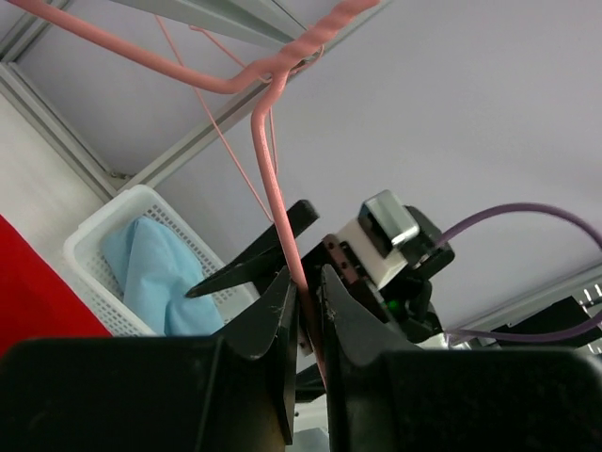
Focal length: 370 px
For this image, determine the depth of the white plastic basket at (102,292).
49.4 centimetres.
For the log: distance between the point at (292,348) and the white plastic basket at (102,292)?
47.2 centimetres.
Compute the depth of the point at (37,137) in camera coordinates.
67.2 centimetres.
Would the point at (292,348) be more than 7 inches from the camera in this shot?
No.
